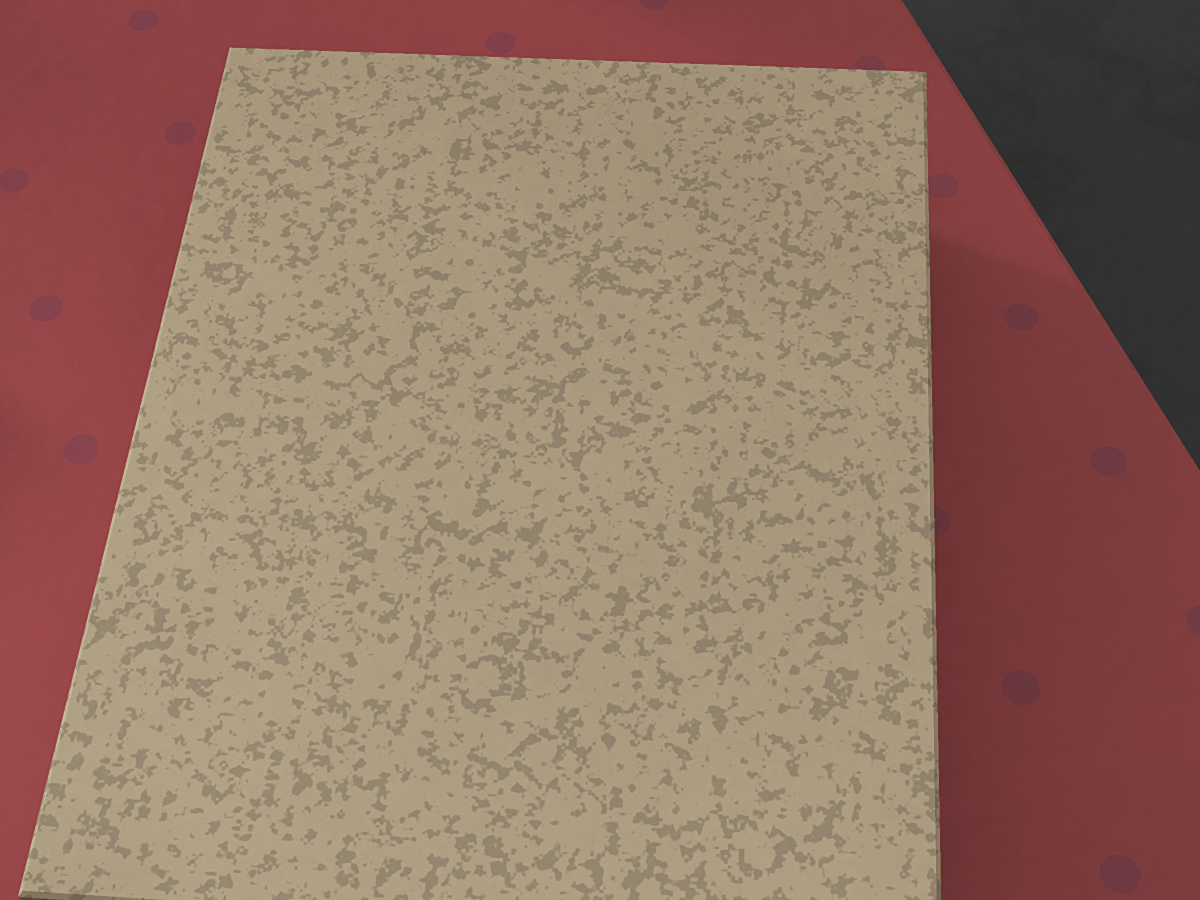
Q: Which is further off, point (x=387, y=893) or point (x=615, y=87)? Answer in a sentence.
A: That's point (x=615, y=87).
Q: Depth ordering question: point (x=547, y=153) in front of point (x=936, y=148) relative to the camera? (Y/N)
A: Y
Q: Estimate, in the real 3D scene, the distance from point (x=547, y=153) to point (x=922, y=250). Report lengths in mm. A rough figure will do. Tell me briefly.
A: Roughly 78 millimeters in a straight line.
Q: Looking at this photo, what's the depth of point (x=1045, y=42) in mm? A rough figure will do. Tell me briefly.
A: 1298 millimeters from the camera.
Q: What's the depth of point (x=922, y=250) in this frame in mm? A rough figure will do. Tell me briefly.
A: Around 374 millimeters.
